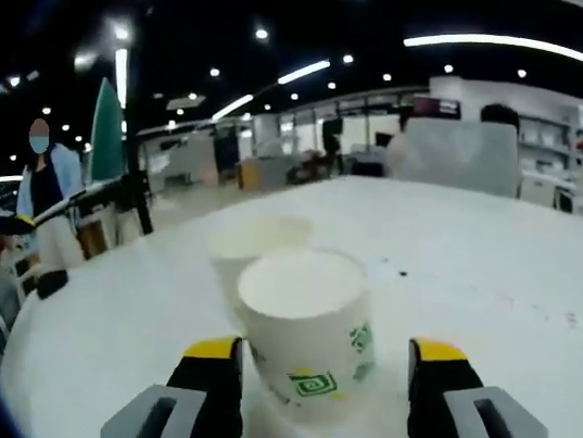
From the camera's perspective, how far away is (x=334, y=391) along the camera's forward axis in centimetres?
7.7

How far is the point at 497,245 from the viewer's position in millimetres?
233

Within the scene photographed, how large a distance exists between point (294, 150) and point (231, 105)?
79.98 inches

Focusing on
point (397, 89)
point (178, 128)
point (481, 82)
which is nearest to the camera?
point (481, 82)

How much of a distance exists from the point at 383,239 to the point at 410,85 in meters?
5.535

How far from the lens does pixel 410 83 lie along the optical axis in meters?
4.093

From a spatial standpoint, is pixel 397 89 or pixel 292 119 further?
pixel 292 119

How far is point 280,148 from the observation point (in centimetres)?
551.6

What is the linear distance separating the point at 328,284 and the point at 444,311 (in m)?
0.140

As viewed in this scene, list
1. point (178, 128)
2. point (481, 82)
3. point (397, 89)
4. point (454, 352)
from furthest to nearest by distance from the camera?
point (178, 128)
point (397, 89)
point (481, 82)
point (454, 352)

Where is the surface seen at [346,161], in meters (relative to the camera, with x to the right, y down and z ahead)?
(1.221, -1.318, 5.000)

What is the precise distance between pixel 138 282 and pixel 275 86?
549.8cm

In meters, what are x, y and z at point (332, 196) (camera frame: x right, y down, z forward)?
(0.109, -0.061, 0.606)

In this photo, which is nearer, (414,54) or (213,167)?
(414,54)

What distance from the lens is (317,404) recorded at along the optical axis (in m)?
0.080

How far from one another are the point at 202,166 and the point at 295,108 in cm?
276.3

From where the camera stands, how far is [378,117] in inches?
190.02

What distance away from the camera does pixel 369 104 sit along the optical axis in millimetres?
4838

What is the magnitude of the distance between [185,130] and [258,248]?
6.256 metres

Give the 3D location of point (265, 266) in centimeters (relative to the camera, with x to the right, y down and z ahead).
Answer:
(-1.2, 2.1, 10.0)

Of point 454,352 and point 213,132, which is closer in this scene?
point 454,352

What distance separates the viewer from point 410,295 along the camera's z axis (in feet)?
0.594

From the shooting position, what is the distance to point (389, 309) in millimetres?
169
